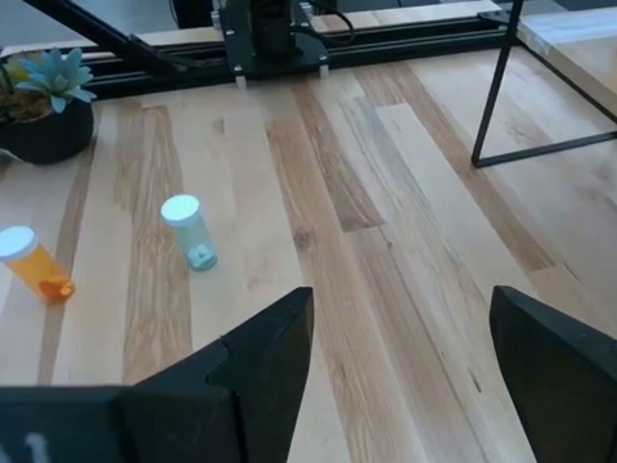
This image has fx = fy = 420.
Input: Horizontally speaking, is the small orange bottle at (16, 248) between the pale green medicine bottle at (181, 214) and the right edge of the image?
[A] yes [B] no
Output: B
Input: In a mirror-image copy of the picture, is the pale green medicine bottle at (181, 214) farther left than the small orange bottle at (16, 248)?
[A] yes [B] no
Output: A
